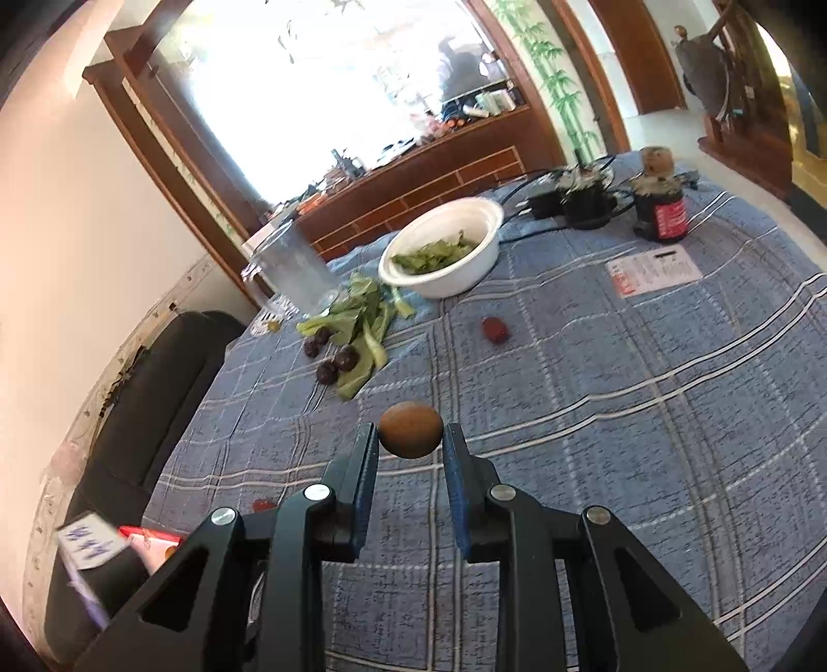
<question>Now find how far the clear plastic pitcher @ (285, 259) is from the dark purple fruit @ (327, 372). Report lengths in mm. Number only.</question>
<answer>183</answer>
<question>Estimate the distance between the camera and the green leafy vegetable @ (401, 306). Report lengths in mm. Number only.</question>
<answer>355</answer>
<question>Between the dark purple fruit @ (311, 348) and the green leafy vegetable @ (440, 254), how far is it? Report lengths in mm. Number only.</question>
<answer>200</answer>
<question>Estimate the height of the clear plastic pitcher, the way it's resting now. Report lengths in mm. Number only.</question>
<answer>131</answer>
